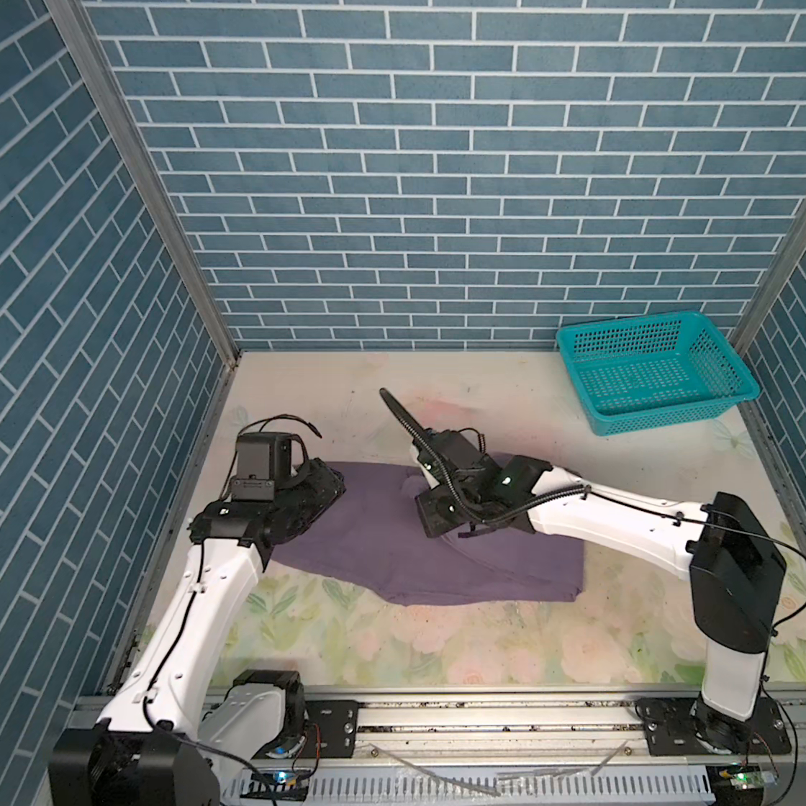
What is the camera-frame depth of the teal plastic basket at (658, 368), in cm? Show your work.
Opposite edges: (578, 382), (739, 355)
True size ≈ 33.2 cm
Size in pixels = √((739 - 578)² + (382 - 355)²) = 163 px
Focal length ≈ 530 px
Depth = focal length · true size / size in pixels = 530 · 33.2 / 163 = 108.0 cm
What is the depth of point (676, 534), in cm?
49.5
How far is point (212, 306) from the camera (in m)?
1.142
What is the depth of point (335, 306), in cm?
117.4
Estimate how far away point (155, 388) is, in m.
0.980
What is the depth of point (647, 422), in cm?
105.3
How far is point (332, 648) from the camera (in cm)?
82.6
